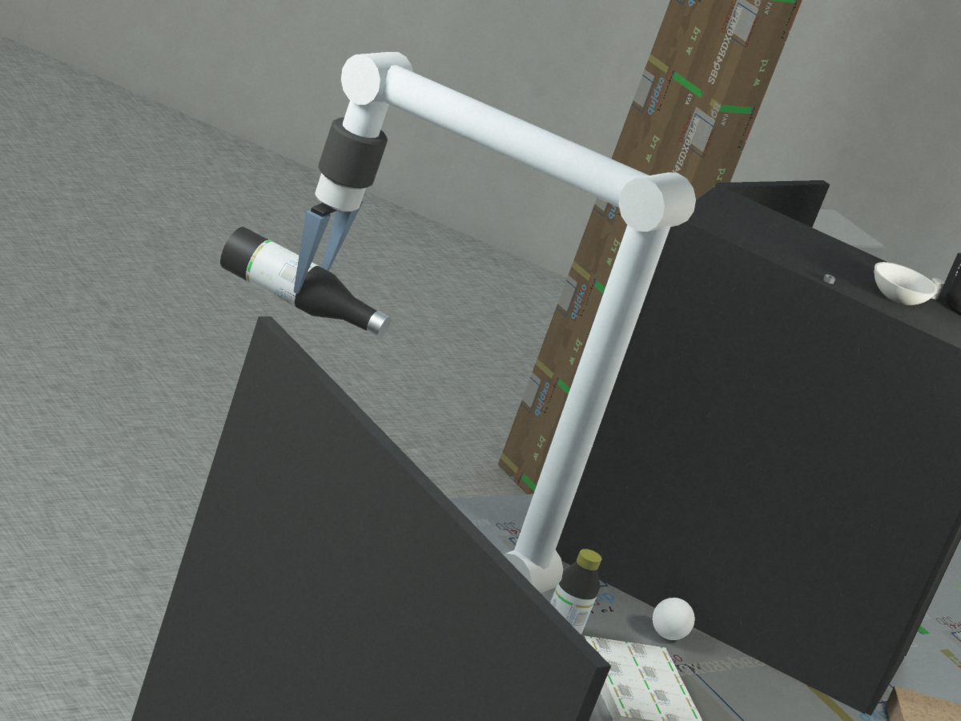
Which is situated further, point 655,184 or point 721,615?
point 721,615

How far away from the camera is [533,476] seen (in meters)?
5.120

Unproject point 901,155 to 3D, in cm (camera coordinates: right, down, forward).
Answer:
(104.5, -51.0, 596.3)

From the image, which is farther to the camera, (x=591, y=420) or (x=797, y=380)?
(x=797, y=380)

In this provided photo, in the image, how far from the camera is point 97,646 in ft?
13.510

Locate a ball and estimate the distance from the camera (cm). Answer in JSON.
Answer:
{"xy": [673, 618], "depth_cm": 321.0}

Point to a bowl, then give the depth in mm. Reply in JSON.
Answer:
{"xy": [903, 283], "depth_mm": 3159}

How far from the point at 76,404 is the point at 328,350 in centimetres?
77.5

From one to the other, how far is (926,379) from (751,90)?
5.622 feet

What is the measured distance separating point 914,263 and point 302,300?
3.293 m

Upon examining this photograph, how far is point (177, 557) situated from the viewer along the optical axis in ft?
14.627

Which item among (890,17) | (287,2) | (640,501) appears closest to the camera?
(640,501)

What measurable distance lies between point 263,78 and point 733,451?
11.269 feet

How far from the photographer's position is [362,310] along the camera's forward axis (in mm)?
3017

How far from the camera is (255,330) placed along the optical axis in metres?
3.044

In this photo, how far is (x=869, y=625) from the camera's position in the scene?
319.5 centimetres

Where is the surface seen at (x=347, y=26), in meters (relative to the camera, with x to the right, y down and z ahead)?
(-0.346, -0.874, 6.277)

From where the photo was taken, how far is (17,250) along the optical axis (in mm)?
5406

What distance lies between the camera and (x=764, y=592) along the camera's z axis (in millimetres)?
3240
